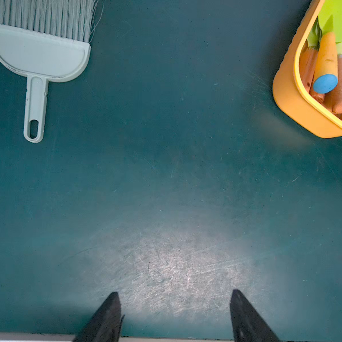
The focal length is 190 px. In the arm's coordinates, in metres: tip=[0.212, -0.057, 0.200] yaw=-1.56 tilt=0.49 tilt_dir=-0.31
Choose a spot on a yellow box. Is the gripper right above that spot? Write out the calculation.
Yellow box: at (290, 98)
Spot straight below the gripper: (154, 216)
Error right in the picture ≈ 0.193 m
Error up in the picture ≈ 0.158 m
Picture right, in the arm's axes = (cos(yaw), sin(yaw)) = (cos(-1.56), sin(-1.56)) = (0.011, -1.000)
Picture up, in the arm's axes = (-sin(yaw), cos(yaw)) = (1.000, 0.011)
Move = error right · picture right + error up · picture up = 0.193 · (0.011, -1.000) + 0.158 · (1.000, 0.011) = (0.160, -0.191) m
Target = tip + move = (0.212, -0.057) + (0.160, -0.191) = (0.372, -0.248) m
Distance to move = √(0.160² + (-0.191)²) = 0.249 m
Lined up (within 0.02 m)? 0.249 ≥ 0.02, so no
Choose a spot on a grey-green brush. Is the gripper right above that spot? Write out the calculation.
Grey-green brush: at (37, 54)
Spot straight below the gripper: (154, 216)
Error right in the picture ≈ -0.148 m
Error up in the picture ≈ 0.204 m
Picture right, in the arm's axes = (cos(yaw), sin(yaw)) = (cos(-1.56), sin(-1.56)) = (0.011, -1.000)
Picture up, in the arm's axes = (-sin(yaw), cos(yaw)) = (1.000, 0.011)
Move = error right · picture right + error up · picture up = -0.148 · (0.011, -1.000) + 0.204 · (1.000, 0.011) = (0.202, 0.150) m
Target = tip + move = (0.212, -0.057) + (0.202, 0.150) = (0.414, 0.093) m
Distance to move = √(0.202² + 0.150²) = 0.252 m
Lined up (within 0.02 m)? 0.252 ≥ 0.02, so no
